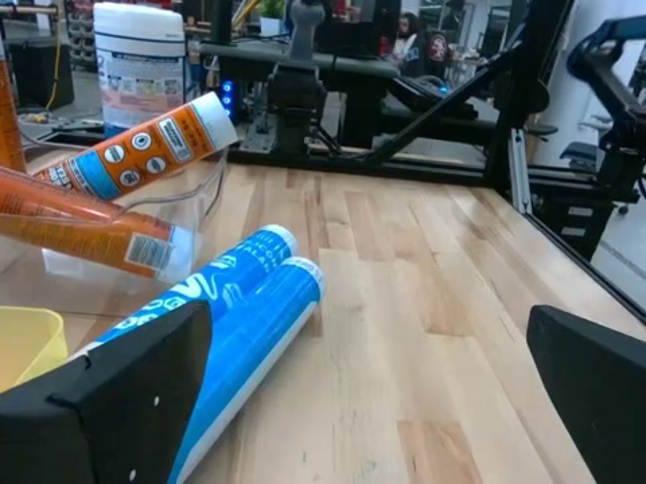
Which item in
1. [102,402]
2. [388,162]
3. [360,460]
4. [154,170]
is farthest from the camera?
[388,162]

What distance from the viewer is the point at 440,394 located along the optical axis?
0.985 feet

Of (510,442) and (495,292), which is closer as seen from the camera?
(510,442)

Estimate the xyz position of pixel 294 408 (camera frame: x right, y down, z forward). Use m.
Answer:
(-0.018, 0.107, 0.279)

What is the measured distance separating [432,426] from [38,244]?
0.969 ft

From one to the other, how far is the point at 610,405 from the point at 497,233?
1.627 ft

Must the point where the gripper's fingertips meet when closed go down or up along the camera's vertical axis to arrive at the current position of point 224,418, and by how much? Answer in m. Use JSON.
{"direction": "down", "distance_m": 0.076}

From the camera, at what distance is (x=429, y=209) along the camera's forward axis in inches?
23.07

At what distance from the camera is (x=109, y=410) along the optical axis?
0.218 ft

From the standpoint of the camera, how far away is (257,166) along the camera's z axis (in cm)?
68.4

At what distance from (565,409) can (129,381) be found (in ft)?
0.289

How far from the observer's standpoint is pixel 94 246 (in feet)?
1.042

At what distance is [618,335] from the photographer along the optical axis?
8.5 centimetres

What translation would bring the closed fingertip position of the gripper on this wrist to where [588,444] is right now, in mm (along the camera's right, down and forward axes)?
(40, 21, -24)

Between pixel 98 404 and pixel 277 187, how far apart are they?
54.5 cm

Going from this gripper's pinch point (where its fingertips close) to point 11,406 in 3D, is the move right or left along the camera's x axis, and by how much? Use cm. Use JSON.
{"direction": "left", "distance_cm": 5.5}

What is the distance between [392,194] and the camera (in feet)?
2.029

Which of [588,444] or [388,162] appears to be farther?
[388,162]

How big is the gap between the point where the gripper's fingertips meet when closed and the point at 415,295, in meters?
0.310

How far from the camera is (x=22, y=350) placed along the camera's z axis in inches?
9.41

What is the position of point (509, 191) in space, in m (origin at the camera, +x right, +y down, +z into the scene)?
(0.318, -0.086, 0.733)

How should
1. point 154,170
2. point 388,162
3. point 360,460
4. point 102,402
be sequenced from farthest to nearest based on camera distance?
point 388,162 → point 154,170 → point 360,460 → point 102,402

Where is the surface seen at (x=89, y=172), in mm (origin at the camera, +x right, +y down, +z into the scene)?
(-187, -56, 354)

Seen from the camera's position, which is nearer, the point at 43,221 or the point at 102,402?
the point at 102,402

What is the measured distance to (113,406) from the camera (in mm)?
67

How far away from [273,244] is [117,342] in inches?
11.18

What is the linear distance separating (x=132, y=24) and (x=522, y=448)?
57.5 cm
